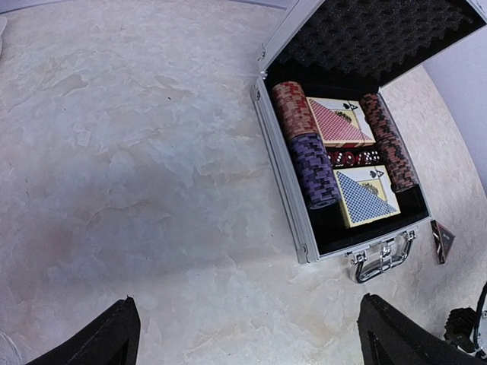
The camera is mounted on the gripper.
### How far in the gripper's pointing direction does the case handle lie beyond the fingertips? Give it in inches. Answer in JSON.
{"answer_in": 5.5}

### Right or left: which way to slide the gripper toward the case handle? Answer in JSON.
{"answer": "right"}

